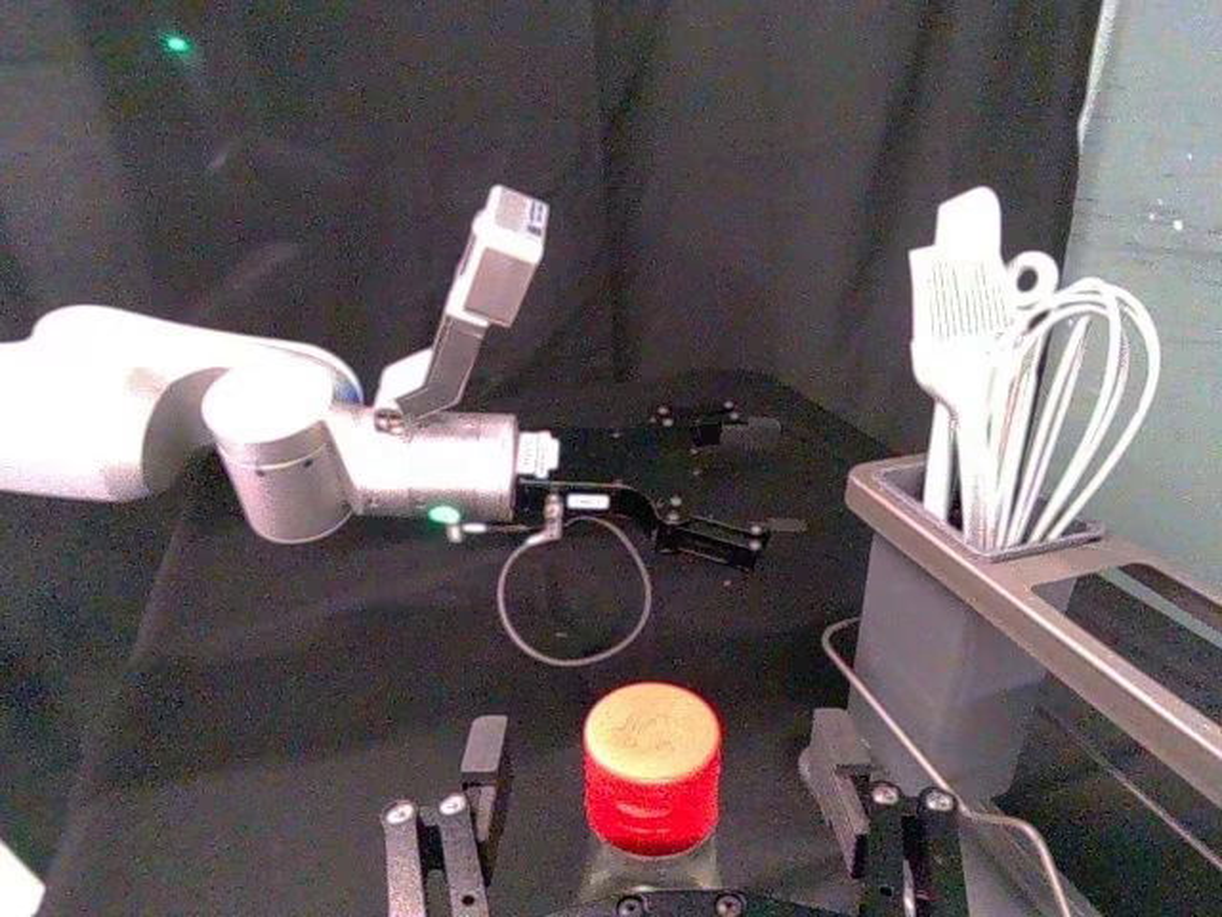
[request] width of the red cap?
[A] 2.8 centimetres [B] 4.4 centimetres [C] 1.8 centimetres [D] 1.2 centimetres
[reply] A
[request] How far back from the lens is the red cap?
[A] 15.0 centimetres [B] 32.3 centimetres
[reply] A
